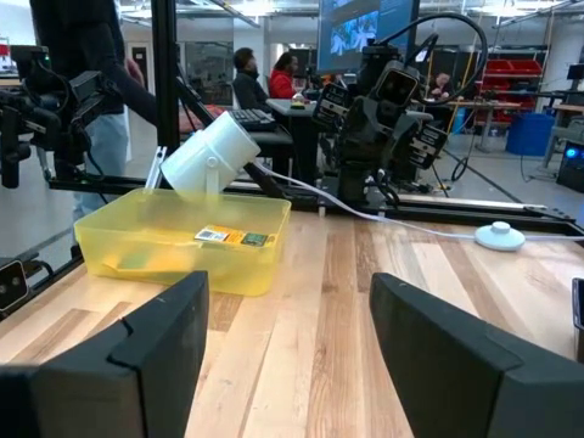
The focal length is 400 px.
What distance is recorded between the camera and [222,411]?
29.5 centimetres

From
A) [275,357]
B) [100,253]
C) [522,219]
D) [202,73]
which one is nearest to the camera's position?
[275,357]

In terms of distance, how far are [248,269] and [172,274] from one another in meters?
0.10

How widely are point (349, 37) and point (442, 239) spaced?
0.89m

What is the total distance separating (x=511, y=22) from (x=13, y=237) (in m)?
5.34

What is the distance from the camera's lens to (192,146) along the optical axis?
0.64m

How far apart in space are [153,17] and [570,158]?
4.90m

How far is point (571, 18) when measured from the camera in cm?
463.1

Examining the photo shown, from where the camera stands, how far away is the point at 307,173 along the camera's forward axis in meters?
1.22

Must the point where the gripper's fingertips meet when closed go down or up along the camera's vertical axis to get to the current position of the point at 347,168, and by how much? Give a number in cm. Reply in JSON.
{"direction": "up", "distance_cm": 11.1}

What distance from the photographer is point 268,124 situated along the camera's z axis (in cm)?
128.3

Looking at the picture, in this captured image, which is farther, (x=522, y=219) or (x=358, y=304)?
(x=522, y=219)

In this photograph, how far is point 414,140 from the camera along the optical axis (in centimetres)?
57.5

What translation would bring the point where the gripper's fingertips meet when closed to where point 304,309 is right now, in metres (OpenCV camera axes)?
(0.014, 0.081, 0.331)

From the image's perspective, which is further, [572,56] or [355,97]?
[572,56]

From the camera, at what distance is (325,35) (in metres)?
1.51

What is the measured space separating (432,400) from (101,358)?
6.1cm

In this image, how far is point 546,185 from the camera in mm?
4395

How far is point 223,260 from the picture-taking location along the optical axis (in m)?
0.46

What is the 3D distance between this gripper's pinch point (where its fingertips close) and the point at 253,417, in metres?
0.23

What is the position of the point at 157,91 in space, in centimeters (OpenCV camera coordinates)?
(-25.3, -23.9, 71.9)

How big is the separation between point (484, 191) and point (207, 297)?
4.30 meters

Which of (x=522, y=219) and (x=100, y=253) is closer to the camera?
(x=100, y=253)

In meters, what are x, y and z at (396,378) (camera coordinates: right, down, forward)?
(0.024, 0.037, 0.093)

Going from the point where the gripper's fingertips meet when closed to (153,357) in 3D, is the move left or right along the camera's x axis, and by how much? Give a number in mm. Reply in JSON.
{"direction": "left", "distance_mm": 22}

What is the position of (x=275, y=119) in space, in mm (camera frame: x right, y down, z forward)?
(-58, -335, 1338)

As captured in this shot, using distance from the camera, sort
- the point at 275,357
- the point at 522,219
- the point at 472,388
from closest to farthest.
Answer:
the point at 472,388, the point at 275,357, the point at 522,219
